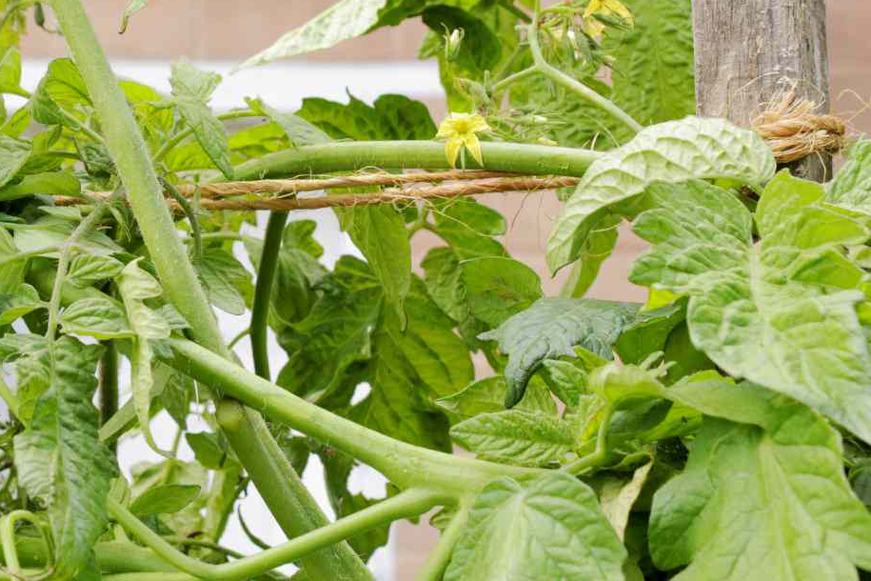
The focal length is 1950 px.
Need the closer of the serrated leaf at x=762, y=297 and the thick green stem at x=414, y=158 to the camera.
serrated leaf
What is the distance between the thick green stem at x=414, y=158 and the twine at x=405, y=187, measured point to point (cm)? Digits only.
1.0
